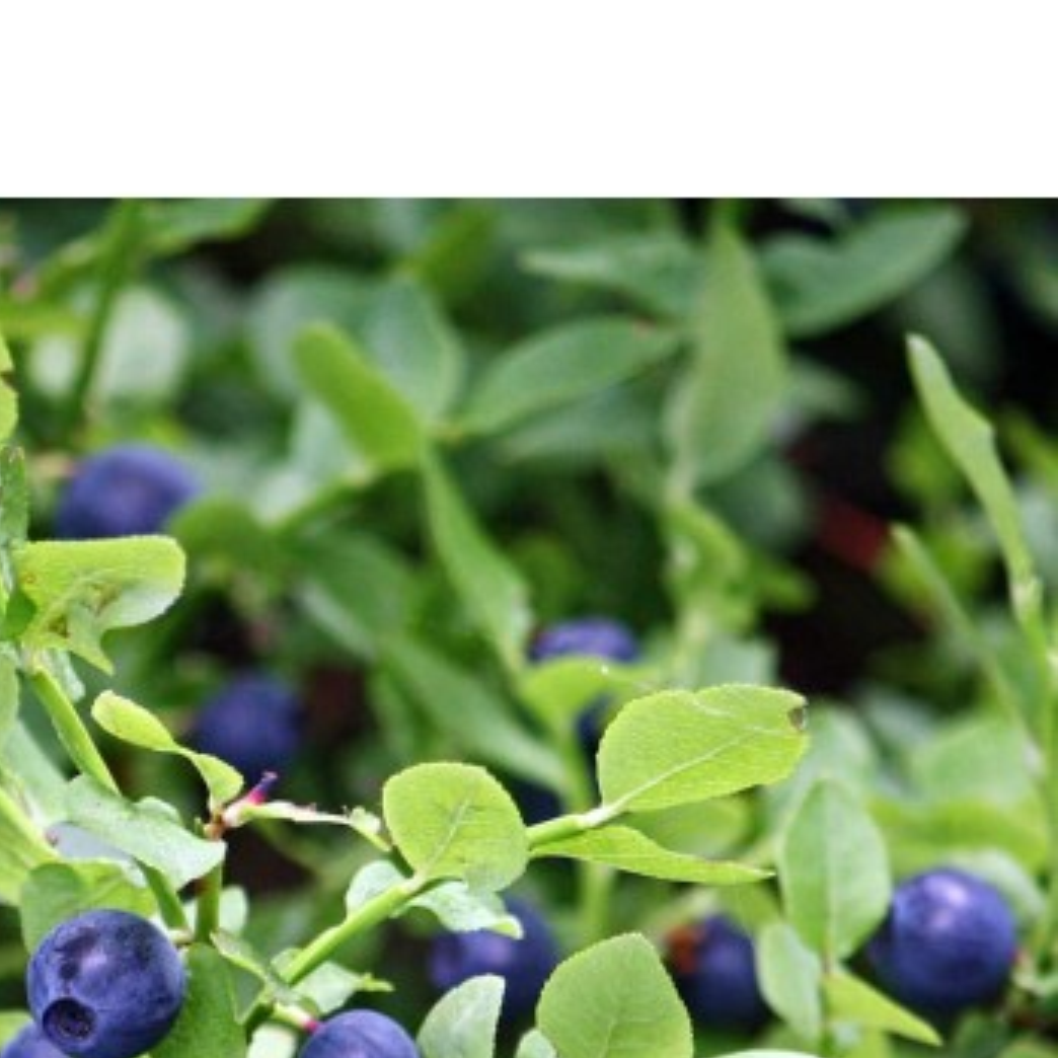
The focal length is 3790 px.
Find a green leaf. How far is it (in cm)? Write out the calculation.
Pixel: (986, 481)
Edges: (913, 335), (1035, 639)
Span in pixels = √((1035 - 913)² + (639 - 335)²) = 328 px
Real span ≈ 2.1 cm
Distance from the camera = focal length · real span / span in pixels = 3790 · 2.1 / 328 = 24.3 cm
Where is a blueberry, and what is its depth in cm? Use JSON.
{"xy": [104, 986], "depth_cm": 19.9}
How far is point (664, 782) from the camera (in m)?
0.206
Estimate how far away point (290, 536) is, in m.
0.304
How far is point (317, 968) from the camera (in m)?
0.210
